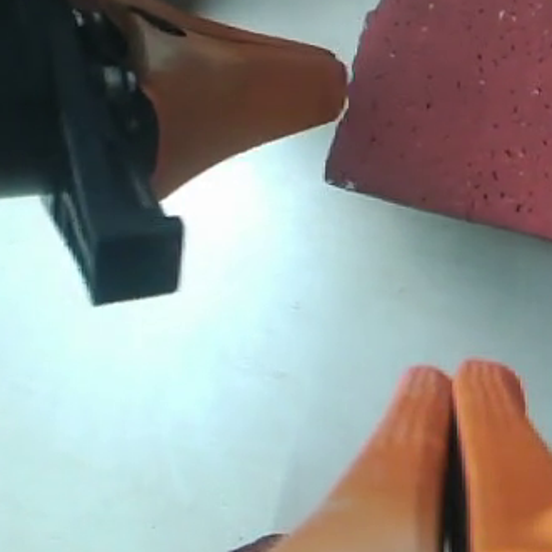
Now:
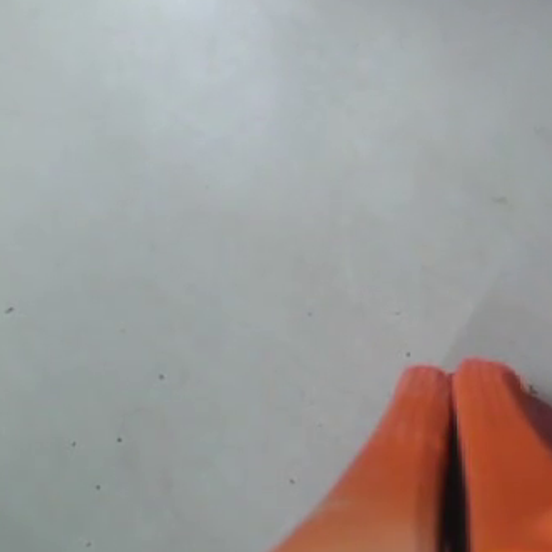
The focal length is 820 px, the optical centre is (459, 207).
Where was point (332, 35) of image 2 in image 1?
hidden
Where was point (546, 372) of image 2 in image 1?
hidden
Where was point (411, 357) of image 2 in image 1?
[243, 540]
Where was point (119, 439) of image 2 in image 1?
out of view
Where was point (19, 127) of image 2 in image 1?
out of view
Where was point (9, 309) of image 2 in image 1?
out of view
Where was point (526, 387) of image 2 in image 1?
hidden
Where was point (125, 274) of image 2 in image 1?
out of view
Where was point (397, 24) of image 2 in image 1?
hidden
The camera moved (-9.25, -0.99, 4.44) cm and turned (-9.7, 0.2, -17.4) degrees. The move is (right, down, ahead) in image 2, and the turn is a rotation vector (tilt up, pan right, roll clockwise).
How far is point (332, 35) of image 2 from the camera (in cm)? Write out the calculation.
In image 1: hidden, so can't triangulate
Estimated depth ≈ 30.6 cm
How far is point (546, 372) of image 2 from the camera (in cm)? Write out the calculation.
In image 1: hidden, so can't triangulate
Estimated depth ≈ 27.0 cm
